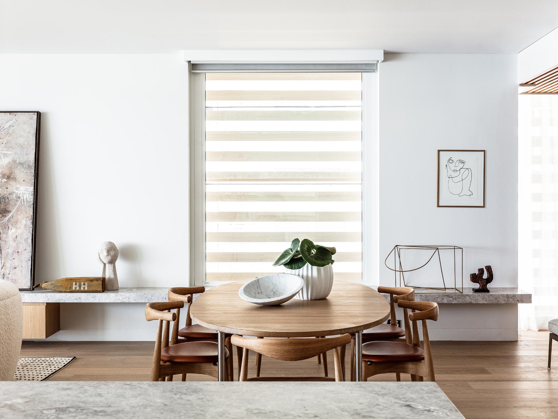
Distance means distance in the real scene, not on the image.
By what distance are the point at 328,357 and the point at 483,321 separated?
5.44 ft

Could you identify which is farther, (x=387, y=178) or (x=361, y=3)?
(x=387, y=178)

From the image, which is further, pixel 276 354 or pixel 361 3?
pixel 361 3

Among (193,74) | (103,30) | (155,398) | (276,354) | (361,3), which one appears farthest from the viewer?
(193,74)

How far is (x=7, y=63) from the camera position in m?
4.34

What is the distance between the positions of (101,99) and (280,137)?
6.01 feet

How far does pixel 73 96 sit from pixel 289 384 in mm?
4366

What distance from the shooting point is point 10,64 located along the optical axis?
4.34 m

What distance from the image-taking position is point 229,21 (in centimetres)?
352

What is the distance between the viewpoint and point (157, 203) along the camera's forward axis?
14.2ft

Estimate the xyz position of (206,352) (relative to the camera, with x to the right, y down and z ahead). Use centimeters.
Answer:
(-41, 80, 242)

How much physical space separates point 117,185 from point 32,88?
4.22ft

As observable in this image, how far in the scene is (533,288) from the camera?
15.2 feet

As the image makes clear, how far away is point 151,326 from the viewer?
14.2ft

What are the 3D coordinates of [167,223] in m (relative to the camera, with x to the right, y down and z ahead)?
(-1.11, 0.14, 4.32)

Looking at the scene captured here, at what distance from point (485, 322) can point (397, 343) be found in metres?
2.14

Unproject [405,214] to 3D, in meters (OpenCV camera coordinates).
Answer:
(1.25, 0.05, 4.25)

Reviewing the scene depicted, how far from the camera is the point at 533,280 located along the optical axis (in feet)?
15.2

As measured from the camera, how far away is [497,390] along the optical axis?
3.10m

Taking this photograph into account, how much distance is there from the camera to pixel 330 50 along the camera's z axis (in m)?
4.17

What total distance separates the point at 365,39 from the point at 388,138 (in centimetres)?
96

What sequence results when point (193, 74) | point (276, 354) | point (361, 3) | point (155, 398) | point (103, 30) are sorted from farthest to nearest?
1. point (193, 74)
2. point (103, 30)
3. point (361, 3)
4. point (276, 354)
5. point (155, 398)

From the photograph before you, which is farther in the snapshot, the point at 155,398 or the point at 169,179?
the point at 169,179
